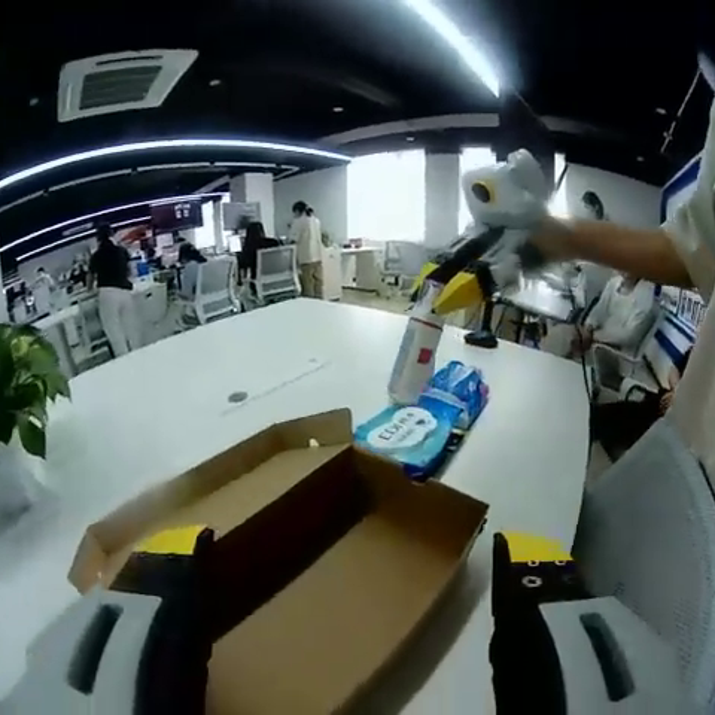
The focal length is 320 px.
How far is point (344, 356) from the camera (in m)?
0.749
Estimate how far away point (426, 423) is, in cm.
42.8
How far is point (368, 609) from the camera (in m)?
0.237
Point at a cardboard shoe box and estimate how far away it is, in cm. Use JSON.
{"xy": [334, 554], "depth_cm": 29.5}
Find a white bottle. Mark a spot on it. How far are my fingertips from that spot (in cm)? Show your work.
Where the fingertips would meet: at (348, 509), depth ≈ 12.4 cm
White bottle: at (414, 365), depth ≈ 28.8 cm
Ahead = object depth − fingertip depth = 28.8 − 12.4 = 16.4 cm
Right of the fingertips ≈ 5.9 cm
Down from the fingertips ≈ -7.2 cm
Total distance = √(ahead² + right² + down²) = √(16.4² + 5.9² + (-7.2)²) = 18.9 cm
